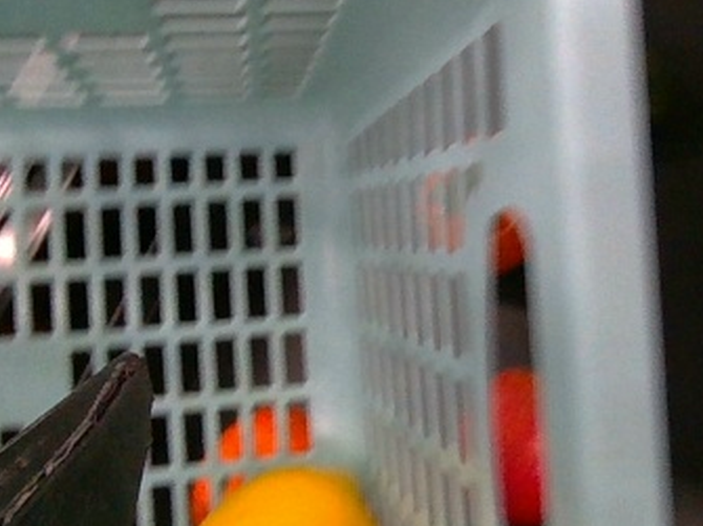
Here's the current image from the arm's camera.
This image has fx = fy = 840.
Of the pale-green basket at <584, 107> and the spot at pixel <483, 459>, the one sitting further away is the spot at pixel <483, 459>.
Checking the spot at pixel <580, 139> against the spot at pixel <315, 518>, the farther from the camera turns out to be the spot at pixel <315, 518>.
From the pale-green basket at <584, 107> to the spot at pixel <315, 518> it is 0.202 m.
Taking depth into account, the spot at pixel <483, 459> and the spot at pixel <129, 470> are 0.143 m apart.
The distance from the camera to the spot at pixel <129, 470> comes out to 0.097 m.
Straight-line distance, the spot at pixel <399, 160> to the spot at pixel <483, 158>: 0.074 m.
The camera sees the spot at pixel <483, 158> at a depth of 0.191 m.
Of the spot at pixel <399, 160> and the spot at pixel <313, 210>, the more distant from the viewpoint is the spot at pixel <313, 210>.
